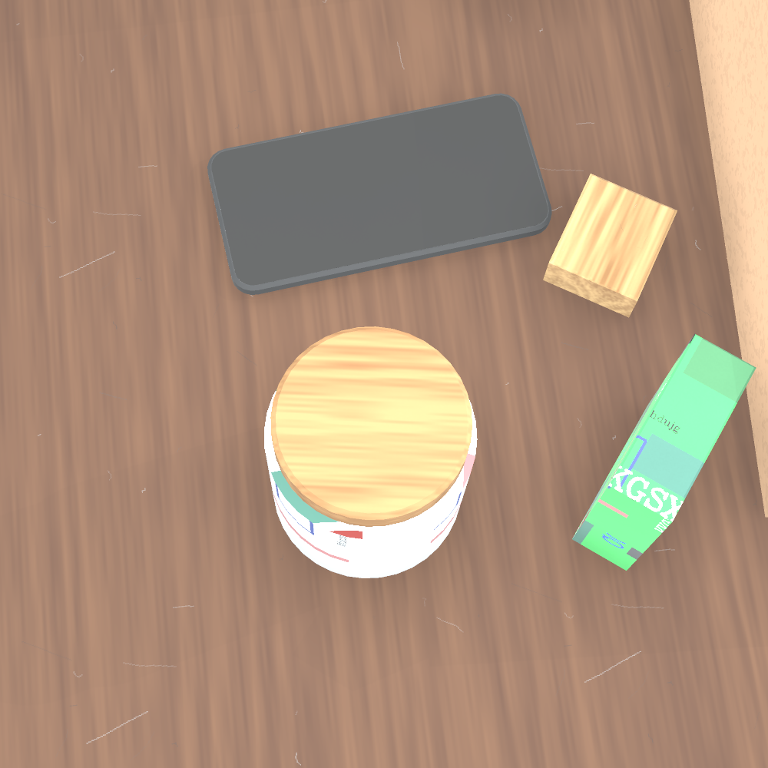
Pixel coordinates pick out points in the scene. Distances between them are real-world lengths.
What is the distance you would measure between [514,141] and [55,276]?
219 mm

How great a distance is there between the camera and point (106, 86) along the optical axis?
694mm

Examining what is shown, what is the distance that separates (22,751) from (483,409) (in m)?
0.241

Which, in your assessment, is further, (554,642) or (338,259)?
(338,259)

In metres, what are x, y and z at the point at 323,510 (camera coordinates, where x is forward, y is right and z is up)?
(0.533, -0.022, -0.046)

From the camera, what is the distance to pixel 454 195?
0.672m

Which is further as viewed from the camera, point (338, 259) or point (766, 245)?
point (338, 259)

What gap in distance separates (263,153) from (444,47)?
0.347 feet

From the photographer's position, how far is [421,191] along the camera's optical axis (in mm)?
672

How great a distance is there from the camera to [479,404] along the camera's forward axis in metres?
0.649

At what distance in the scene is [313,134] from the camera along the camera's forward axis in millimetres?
679

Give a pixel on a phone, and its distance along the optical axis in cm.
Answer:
(377, 193), 67.1 cm

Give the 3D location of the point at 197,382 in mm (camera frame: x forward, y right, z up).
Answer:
(649, -82, 1)

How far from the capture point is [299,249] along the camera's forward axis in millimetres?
661

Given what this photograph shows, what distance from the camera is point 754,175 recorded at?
62.6cm

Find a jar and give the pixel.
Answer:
[369, 451]

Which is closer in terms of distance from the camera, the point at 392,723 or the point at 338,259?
the point at 392,723

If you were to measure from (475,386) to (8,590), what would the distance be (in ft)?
0.717

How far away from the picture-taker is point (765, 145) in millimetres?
610
